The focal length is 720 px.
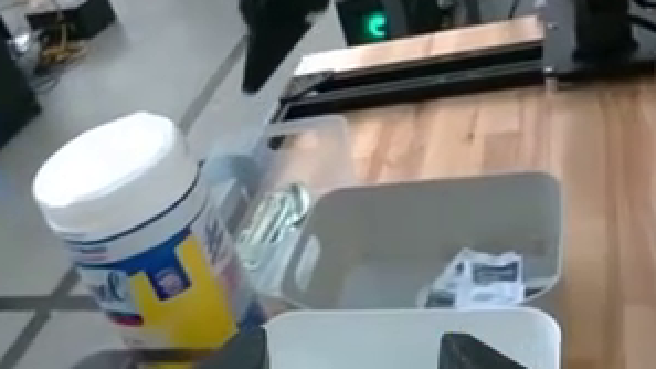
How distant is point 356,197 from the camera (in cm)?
59.0

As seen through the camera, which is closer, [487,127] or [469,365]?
[469,365]

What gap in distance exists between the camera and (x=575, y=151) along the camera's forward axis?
682 millimetres

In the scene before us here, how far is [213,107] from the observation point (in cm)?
311.0

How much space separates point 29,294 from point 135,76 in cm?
169.6

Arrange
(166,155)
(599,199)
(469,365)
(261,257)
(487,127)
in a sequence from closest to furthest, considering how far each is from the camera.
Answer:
(469,365) < (166,155) < (261,257) < (599,199) < (487,127)

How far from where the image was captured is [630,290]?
1.707ft

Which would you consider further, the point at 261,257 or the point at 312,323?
the point at 261,257

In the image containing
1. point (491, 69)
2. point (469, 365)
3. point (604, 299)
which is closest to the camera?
point (469, 365)

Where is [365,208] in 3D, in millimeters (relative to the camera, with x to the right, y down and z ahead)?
(30, 21, 592)

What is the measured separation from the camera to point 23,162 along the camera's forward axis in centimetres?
322.4

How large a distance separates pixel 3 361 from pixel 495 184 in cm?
192.3

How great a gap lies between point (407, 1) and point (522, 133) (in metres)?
1.306

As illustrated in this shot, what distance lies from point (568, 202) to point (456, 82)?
249 millimetres

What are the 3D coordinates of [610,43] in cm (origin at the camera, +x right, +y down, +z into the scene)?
(28.9, -14.3, 76.0)

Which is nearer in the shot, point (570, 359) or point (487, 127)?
point (570, 359)

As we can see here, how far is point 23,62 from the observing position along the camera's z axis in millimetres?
4174

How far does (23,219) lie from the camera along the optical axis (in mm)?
2761

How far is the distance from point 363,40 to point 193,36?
1.851 m

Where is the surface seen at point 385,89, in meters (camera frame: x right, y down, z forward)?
(0.066, -0.110, 0.860)

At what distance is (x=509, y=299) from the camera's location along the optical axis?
0.527 meters

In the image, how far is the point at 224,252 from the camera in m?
0.491

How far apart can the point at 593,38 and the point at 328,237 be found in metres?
0.378
